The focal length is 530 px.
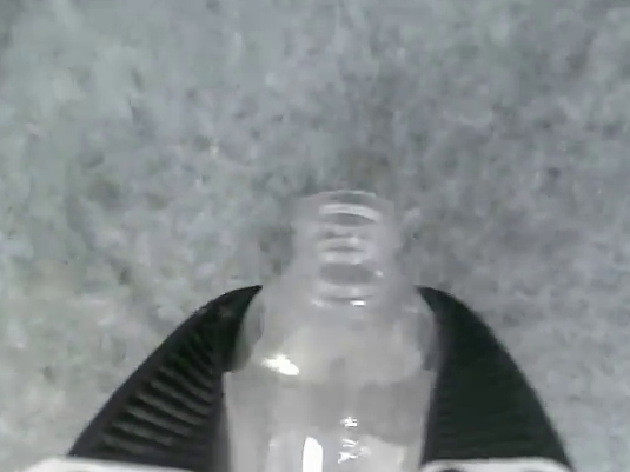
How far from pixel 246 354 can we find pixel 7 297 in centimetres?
6.7

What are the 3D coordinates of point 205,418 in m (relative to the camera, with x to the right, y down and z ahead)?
(-0.018, 0.031, 0.092)

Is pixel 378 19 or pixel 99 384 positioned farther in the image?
pixel 99 384

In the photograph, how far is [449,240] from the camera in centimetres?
12.6

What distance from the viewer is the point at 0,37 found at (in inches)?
4.47

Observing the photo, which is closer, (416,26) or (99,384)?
(416,26)

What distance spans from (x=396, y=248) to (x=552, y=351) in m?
0.053

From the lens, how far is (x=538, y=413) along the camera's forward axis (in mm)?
90

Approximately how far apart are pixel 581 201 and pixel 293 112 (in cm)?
6.9

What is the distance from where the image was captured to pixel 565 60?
0.108 meters

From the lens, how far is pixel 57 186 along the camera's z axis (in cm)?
12.6

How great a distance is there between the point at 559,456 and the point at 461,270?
0.055 metres

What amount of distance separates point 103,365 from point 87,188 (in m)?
0.049

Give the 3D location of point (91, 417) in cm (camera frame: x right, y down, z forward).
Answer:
(-6.2, 5.0, 15.3)

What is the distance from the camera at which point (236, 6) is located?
0.353 feet

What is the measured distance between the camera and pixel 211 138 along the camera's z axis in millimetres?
119

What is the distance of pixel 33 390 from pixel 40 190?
0.193ft

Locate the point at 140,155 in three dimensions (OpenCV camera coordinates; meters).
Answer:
(-0.039, -0.018, 0.121)

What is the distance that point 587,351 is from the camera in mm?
136

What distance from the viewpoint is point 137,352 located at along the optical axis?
14.3 cm
